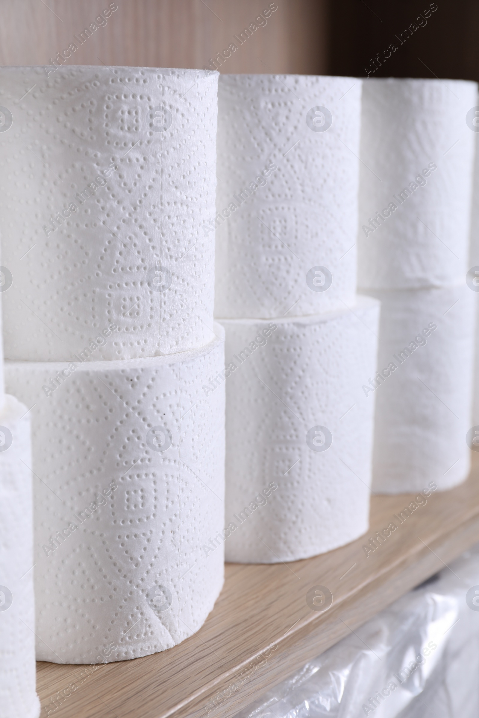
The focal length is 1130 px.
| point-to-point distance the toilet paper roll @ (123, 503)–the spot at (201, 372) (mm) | 52 |
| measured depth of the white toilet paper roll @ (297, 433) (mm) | 440 |
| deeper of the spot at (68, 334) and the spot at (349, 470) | spot at (349, 470) |
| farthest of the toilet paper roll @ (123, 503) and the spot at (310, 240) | spot at (310, 240) |
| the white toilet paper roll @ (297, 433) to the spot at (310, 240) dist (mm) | 75 |
